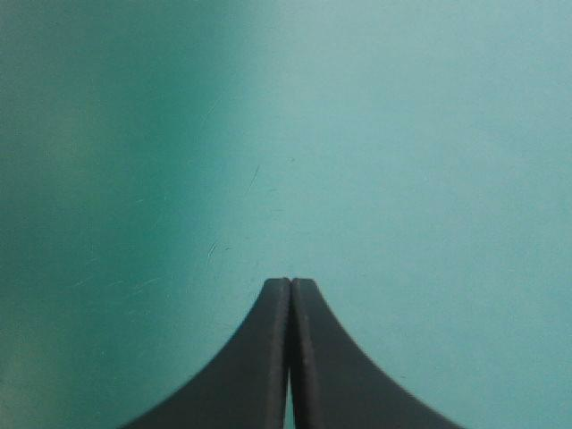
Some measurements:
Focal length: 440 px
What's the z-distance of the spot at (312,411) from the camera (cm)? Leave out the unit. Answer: 6.4
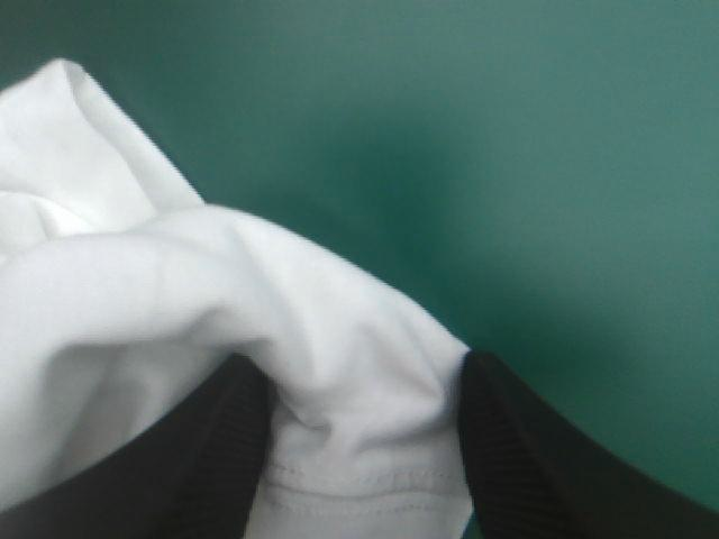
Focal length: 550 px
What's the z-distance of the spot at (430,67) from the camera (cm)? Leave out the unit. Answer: 11.8
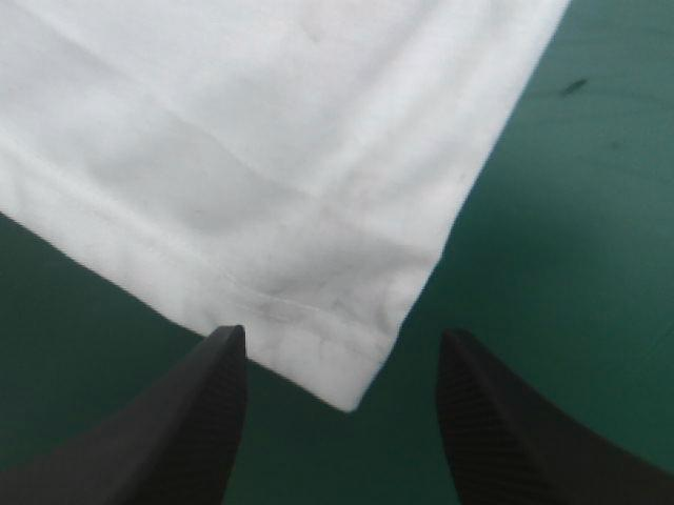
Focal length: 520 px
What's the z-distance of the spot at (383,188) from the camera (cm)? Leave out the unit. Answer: 13.8
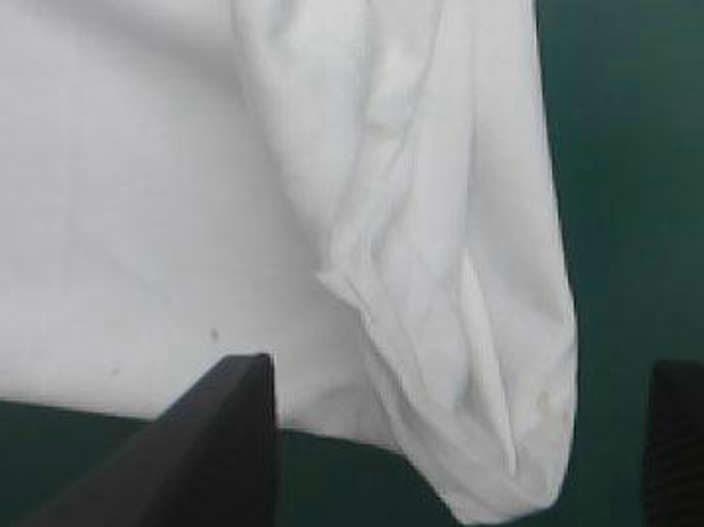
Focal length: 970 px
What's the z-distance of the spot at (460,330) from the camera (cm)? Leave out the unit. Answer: 24.8
